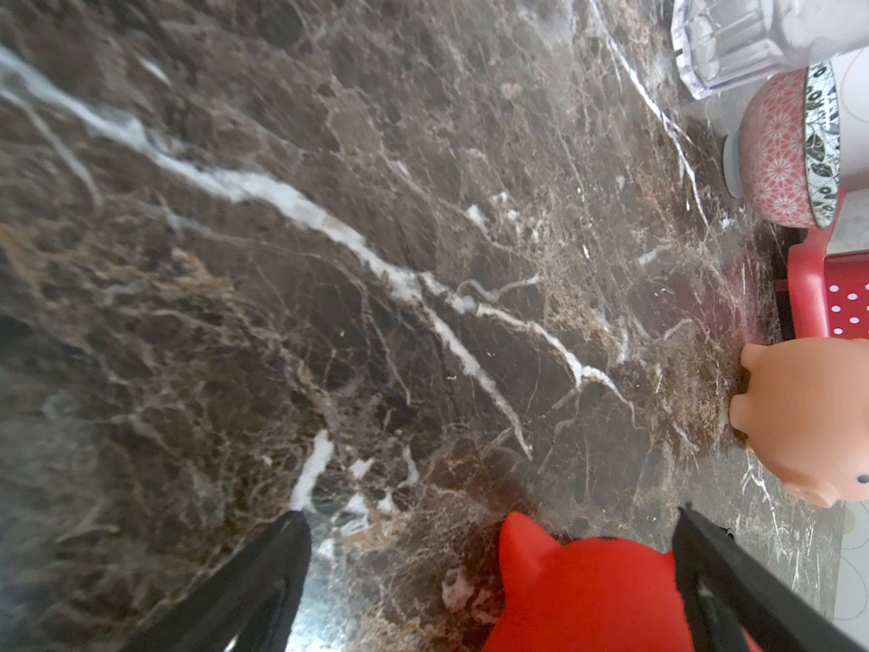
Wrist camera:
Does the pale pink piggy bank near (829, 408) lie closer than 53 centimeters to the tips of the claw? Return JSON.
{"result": true}
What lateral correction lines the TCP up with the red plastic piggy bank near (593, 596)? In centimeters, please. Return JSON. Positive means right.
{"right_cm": 3.4}
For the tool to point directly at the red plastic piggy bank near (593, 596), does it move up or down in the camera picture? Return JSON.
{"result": "down"}
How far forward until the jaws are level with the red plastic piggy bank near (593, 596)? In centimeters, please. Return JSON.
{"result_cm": 0.6}
